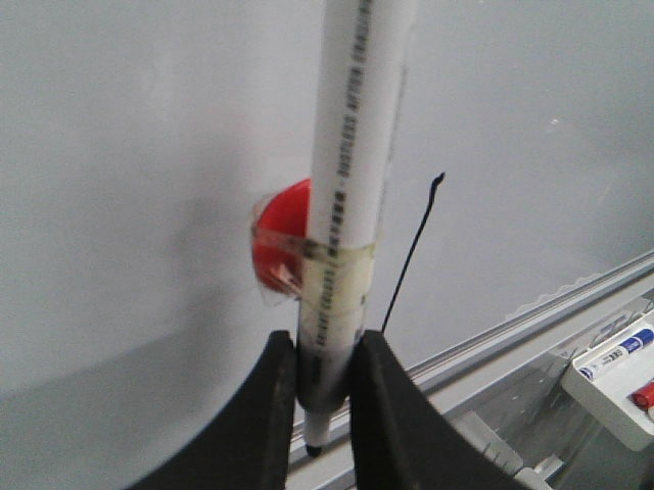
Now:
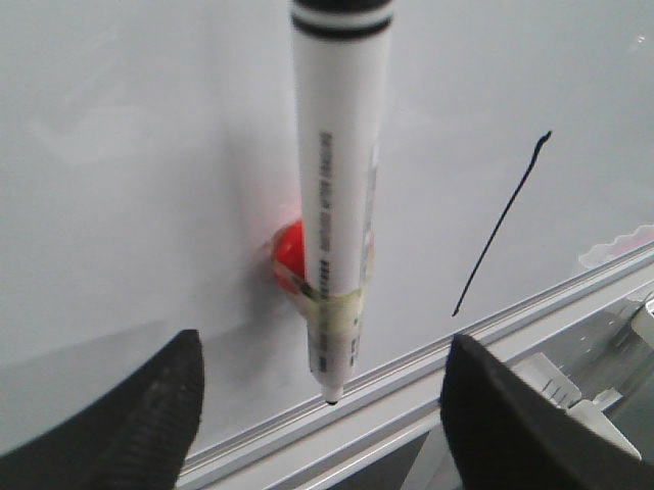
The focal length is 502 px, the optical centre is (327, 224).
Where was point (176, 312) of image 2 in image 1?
[40, 354]
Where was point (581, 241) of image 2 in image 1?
[495, 289]
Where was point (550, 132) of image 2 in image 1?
[443, 174]
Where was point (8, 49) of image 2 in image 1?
out of view
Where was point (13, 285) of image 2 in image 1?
out of view
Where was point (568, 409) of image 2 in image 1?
[512, 477]
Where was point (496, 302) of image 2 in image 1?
[415, 353]
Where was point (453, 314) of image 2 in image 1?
hidden
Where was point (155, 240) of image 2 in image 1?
[9, 265]
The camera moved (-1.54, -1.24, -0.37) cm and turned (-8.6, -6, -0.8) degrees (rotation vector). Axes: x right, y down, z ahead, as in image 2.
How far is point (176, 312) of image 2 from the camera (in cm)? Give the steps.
Same point in image 1: (40, 354)
Lens distortion: small
With the camera's turn undone = (40, 354) rotated by (8.6, 6, 0.8) degrees = (111, 268)
Shift in x = 111 - 176 = -65 px
Pixels from centre = 111 - 327 = -216 px
Depth = (focal length · move right - pixels from centre · move ahead) / shift = (502 · (-1.54) - (-216) · (-0.37)) / (-65) = (-773.08 - 79.92) / (-65) = -853 / (-65) = 13.1 cm
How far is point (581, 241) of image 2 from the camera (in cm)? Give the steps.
Same point in image 1: (495, 289)
Lens distortion: small
With the camera's turn undone = (495, 289) rotated by (8.6, 6, 0.8) degrees = (554, 217)
Shift in x = 554 - 581 = -27 px
Pixels from centre = 554 - 327 = 227 px
Depth = (focal length · move right - pixels from centre · move ahead) / shift = (502 · (-1.54) - 227 · (-0.37)) / (-27) = (-773.08 - (-83.99)) / (-27) = -689.09 / (-27) = 25.5 cm
